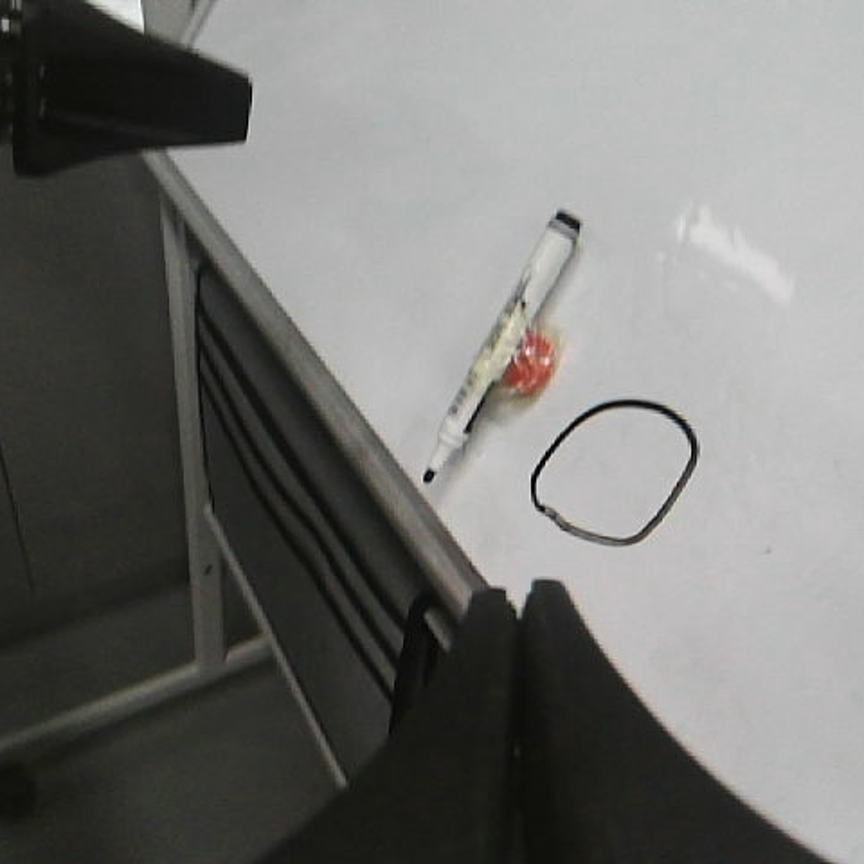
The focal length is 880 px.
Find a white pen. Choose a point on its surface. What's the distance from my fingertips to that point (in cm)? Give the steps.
Where the fingertips would meet: at (528, 652), depth ≈ 11.7 cm
White pen: at (555, 251), depth ≈ 40.6 cm
Ahead = object depth - fingertip depth = 40.6 - 11.7 = 28.9 cm
Right of the fingertips ≈ 1.4 cm
Down from the fingertips ≈ -10.7 cm
Total distance = √(ahead² + right² + down²) = √(28.9² + 1.4² + (-10.7)²) = 30.8 cm
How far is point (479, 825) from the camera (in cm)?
6.4
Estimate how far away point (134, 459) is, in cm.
117.3
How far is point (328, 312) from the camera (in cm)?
51.7
